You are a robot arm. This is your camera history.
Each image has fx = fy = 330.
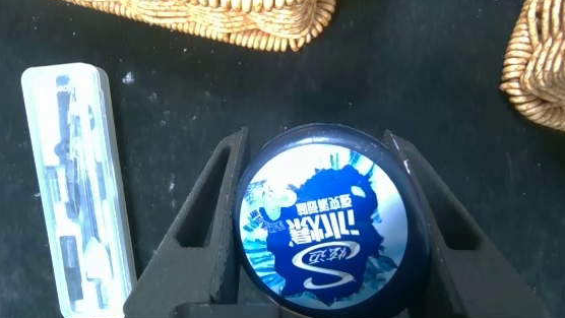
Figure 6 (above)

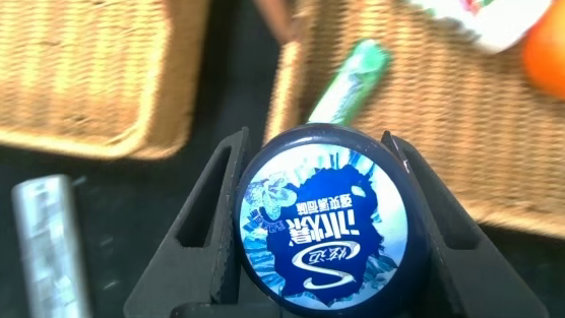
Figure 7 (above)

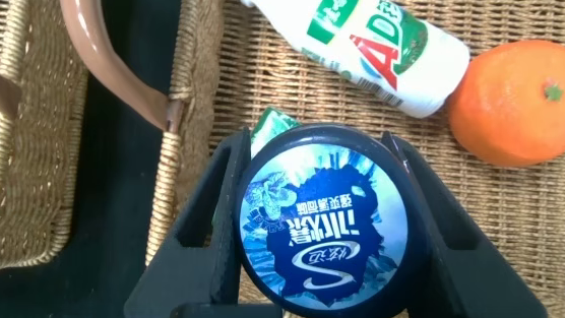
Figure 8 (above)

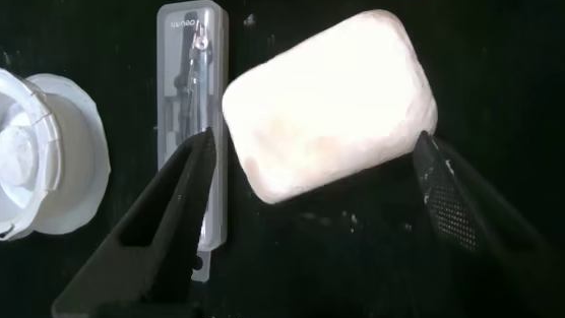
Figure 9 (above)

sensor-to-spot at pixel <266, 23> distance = 16 cm
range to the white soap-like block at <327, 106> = 13 cm
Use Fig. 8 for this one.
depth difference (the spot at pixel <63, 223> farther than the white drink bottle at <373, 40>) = 4 cm
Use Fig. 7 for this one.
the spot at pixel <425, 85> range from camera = 26 cm
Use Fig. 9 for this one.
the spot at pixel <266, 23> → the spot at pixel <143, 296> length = 14 cm
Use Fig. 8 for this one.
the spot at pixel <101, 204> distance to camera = 23 cm
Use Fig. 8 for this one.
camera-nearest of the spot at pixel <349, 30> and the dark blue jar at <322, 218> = the dark blue jar at <322, 218>
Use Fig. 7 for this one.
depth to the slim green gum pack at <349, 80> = 24 cm
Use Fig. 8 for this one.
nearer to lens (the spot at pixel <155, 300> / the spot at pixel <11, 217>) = the spot at pixel <155, 300>
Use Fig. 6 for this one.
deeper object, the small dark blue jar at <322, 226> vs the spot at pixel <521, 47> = the spot at pixel <521, 47>
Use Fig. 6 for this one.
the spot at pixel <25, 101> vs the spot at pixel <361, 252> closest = the spot at pixel <361, 252>
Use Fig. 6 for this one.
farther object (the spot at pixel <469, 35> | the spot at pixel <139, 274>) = the spot at pixel <139, 274>
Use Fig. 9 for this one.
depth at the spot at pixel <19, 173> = 20 cm
